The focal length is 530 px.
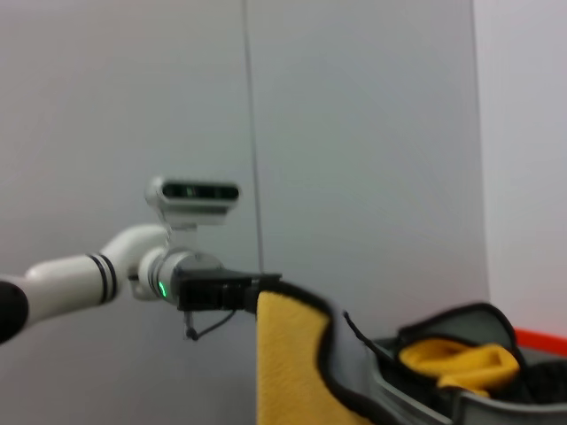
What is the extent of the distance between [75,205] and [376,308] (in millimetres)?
480

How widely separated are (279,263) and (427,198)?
0.901 ft

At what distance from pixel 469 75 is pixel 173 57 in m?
0.49

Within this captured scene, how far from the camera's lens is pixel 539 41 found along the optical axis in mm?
803

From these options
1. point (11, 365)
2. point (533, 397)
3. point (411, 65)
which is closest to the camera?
point (533, 397)

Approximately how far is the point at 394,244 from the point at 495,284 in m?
0.19

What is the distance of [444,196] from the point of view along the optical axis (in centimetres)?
90.4

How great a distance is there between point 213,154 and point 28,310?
38.2 cm

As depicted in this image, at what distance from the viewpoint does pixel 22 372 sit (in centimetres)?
72.6

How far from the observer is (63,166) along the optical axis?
0.73 m

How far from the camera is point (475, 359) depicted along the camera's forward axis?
0.64 m

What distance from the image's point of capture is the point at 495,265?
35.91 inches

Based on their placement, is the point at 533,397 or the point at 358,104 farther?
the point at 358,104

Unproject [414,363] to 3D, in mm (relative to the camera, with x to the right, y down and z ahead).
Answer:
(154, 185, 667)

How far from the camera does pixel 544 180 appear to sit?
808 mm

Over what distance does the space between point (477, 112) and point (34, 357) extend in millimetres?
783

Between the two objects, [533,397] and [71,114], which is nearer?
[533,397]

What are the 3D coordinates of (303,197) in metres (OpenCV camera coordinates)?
(0.021, -0.026, 0.832)

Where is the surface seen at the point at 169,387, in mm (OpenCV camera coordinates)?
(-173, 251, 781)

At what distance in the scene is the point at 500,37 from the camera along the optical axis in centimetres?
87.3

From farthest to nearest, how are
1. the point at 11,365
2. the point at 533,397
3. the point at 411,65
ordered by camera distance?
the point at 411,65, the point at 11,365, the point at 533,397

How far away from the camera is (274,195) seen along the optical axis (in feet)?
2.68
